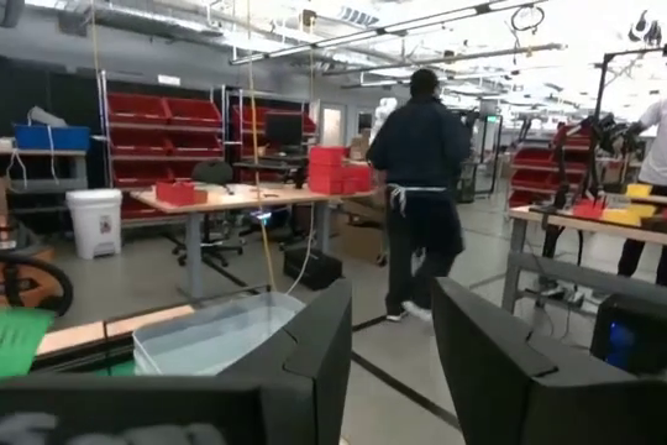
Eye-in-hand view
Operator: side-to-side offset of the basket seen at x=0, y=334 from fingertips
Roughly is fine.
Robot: Something like 29 centimetres left.
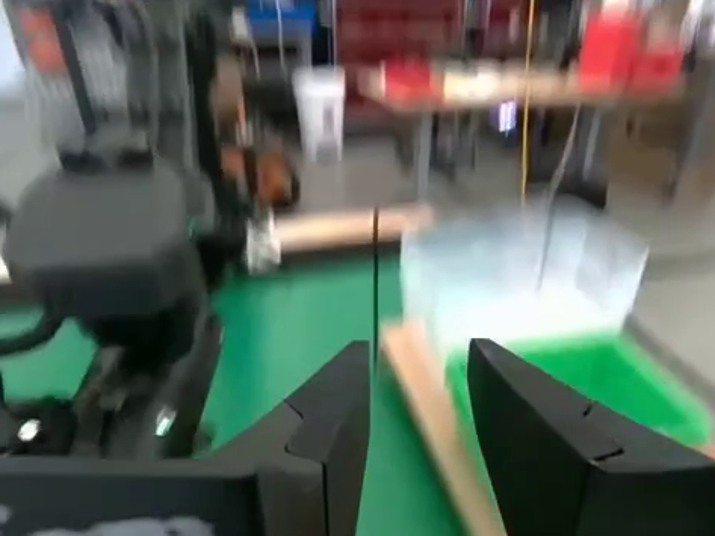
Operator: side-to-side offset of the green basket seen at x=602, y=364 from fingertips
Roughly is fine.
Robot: Something like 18 centimetres right.
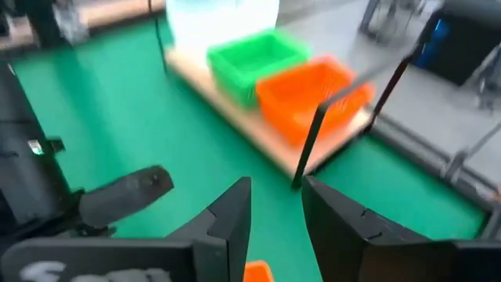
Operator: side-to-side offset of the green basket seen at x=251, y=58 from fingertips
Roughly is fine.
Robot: Something like 1 centimetre left.
